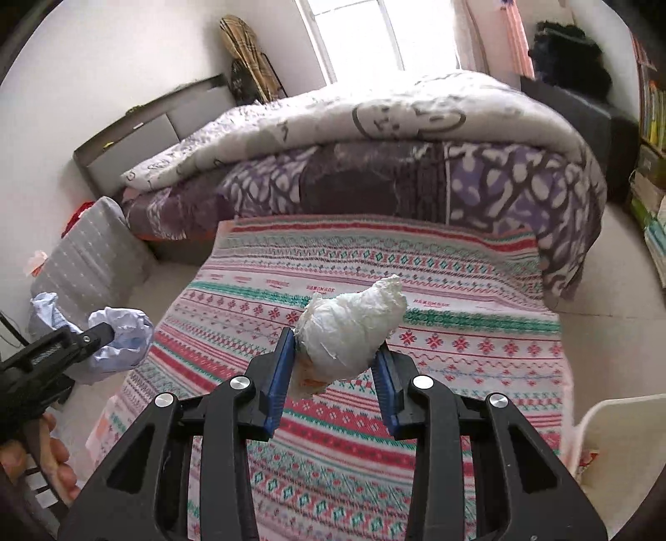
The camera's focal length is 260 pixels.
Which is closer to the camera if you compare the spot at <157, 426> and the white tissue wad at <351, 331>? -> spot at <157, 426>
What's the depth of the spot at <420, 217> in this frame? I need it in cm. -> 39.4
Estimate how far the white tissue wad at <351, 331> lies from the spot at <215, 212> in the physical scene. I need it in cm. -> 62.5
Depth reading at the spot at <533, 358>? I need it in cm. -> 19.3
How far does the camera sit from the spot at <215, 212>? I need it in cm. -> 61.0
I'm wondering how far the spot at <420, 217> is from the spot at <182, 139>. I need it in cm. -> 193.8
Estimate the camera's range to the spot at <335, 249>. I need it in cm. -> 39.3
